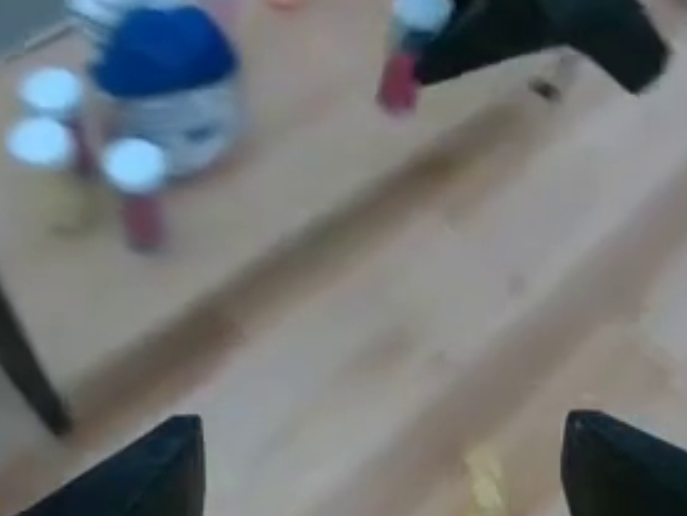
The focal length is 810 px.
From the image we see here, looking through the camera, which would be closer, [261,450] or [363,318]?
[261,450]

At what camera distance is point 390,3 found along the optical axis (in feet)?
1.801

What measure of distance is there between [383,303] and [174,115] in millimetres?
164

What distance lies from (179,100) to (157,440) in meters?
0.317

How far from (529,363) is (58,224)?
0.273 m

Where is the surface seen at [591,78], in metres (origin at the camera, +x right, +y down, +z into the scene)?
(0.180, -0.130, 0.602)

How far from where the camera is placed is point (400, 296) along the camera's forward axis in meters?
0.479

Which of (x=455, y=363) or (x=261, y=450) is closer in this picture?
(x=261, y=450)

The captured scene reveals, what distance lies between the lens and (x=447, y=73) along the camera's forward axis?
0.388m

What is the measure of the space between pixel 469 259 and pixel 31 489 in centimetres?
28.4

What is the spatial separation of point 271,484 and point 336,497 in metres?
0.034

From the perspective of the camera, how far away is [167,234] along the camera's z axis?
427 millimetres

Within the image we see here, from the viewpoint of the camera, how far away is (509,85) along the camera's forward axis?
522 mm

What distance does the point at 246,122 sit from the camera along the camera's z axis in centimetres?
47.7

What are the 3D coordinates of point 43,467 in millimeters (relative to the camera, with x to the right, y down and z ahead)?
(-153, 106, 395)

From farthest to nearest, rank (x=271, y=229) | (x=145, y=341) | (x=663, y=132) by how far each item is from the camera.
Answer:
(x=663, y=132) → (x=271, y=229) → (x=145, y=341)

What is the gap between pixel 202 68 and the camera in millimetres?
384

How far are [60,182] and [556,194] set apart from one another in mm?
316

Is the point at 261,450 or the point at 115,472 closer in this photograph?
the point at 115,472

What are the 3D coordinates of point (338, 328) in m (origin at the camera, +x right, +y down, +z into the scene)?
(-0.004, 0.041, 0.462)

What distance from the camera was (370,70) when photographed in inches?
20.22

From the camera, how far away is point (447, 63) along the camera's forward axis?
0.384 metres

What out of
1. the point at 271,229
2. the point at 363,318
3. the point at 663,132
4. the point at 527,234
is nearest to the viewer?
the point at 271,229
